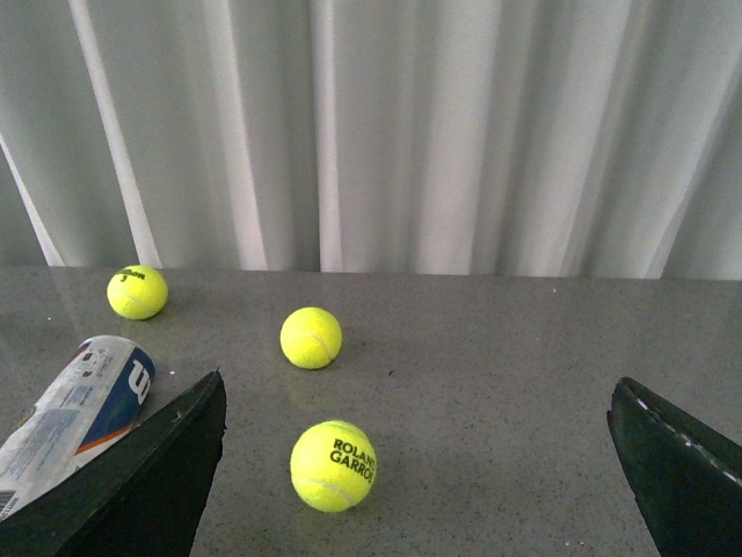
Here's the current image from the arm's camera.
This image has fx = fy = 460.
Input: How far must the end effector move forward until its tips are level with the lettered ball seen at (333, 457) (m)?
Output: 0.157 m
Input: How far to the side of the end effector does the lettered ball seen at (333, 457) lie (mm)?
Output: left 37 mm
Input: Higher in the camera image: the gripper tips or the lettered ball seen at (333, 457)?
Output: the gripper tips
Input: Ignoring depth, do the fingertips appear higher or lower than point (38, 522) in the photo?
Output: higher
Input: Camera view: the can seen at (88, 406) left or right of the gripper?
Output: left
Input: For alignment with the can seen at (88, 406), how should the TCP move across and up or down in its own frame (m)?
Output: left 0.244 m / down 0.210 m
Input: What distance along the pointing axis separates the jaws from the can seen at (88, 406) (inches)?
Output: 8.0 in
